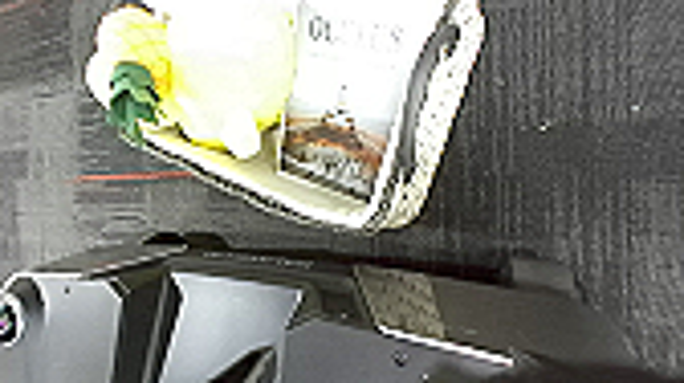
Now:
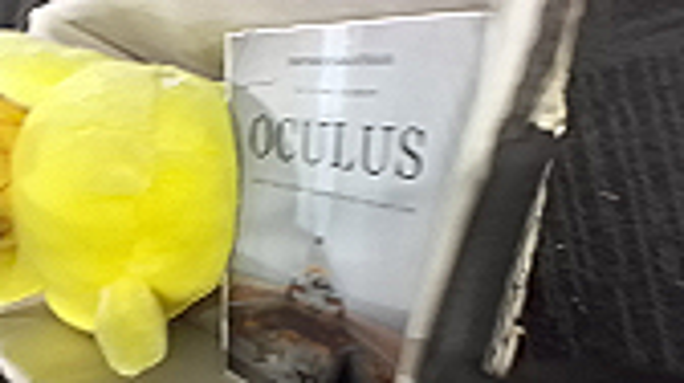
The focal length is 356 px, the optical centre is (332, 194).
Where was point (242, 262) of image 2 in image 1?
[295, 103]
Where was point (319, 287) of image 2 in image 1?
[342, 113]
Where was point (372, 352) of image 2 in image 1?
[365, 144]
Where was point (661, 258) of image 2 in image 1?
[516, 115]
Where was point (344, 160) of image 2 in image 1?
[361, 42]
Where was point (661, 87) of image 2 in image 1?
[535, 22]
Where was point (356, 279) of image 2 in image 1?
[361, 105]
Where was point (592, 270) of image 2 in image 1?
[483, 121]
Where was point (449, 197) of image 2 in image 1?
[409, 60]
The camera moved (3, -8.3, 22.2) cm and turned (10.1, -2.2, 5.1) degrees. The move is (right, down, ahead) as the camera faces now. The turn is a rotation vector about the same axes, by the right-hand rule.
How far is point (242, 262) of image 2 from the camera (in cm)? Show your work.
In image 1: (295, 103)
Lens distortion: small
Corrected for the turn = (295, 103) rotated by (-10.1, 2.2, -5.1) degrees = (305, 171)
Shift in y = 171 - 262 = -91 px
Pixels from centre = 171 - 194 = -23 px
Depth = (focal length × move down - pixels from centre × move ahead) / shift = (356 × (-8.3) - (-23) × 22.2) / (-91) = (-2954.8 - (-510.6)) / (-91) = -2444.2 / (-91) = 26.9 cm
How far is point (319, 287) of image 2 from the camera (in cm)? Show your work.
In image 1: (342, 113)
Lens distortion: small
Corrected for the turn = (342, 113) rotated by (-10.1, 2.2, -5.1) degrees = (351, 176)
Shift in y = 176 - 287 = -111 px
Pixels from centre = 176 - 194 = -18 px
Depth = (focal length × move down - pixels from centre × move ahead) / shift = (356 × (-8.3) - (-18) × 22.2) / (-111) = (-2954.8 - (-399.6)) / (-111) = -2555.2 / (-111) = 23.0 cm
